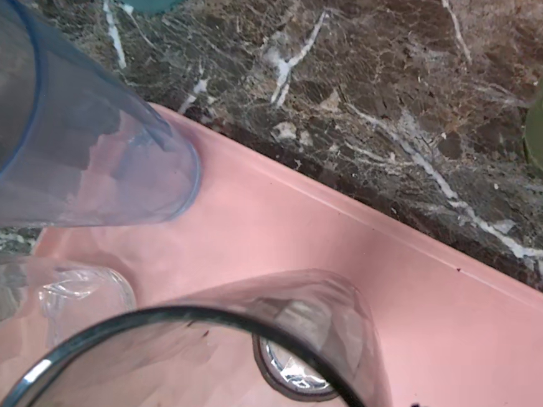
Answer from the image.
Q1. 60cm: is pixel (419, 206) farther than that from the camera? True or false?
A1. false

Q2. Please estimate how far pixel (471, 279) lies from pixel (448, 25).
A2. 16.1cm

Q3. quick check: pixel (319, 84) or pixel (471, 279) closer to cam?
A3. pixel (471, 279)

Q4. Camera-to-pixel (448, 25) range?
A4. 26.5cm

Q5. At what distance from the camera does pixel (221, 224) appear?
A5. 29.3cm

